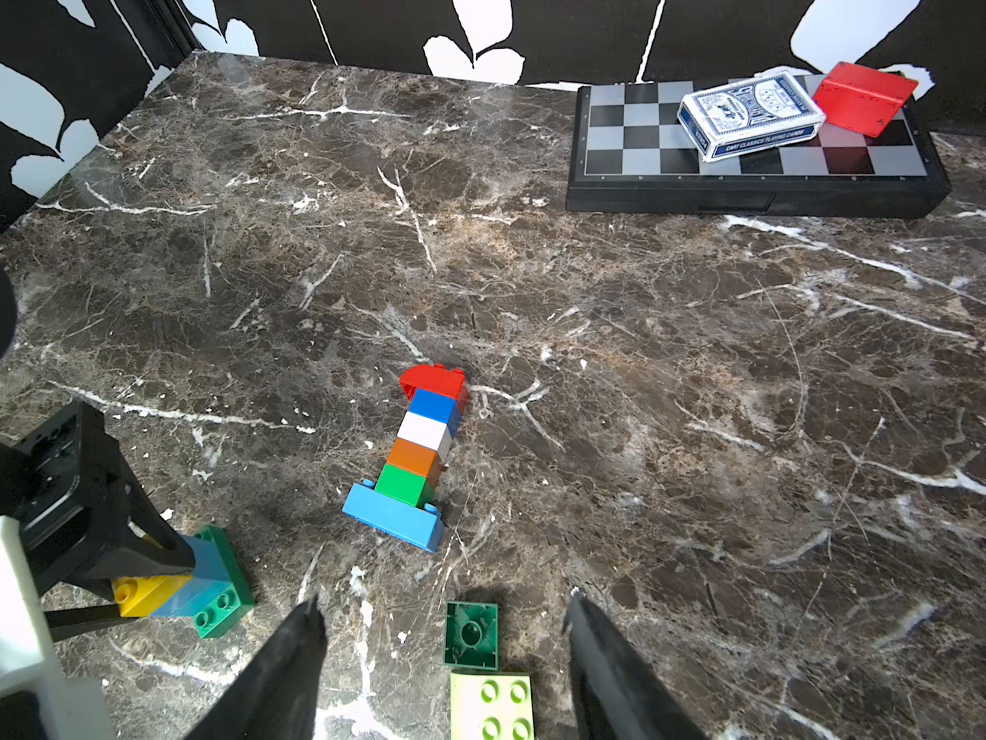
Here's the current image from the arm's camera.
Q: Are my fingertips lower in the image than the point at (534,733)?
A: No.
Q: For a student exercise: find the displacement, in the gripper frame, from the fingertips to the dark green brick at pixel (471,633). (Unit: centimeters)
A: 1.7 cm right / 15.3 cm down / 9.9 cm forward.
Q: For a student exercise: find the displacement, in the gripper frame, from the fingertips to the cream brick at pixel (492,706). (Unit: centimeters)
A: 2.8 cm right / 16.9 cm down / 7.0 cm forward.
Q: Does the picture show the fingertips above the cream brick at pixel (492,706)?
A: Yes.
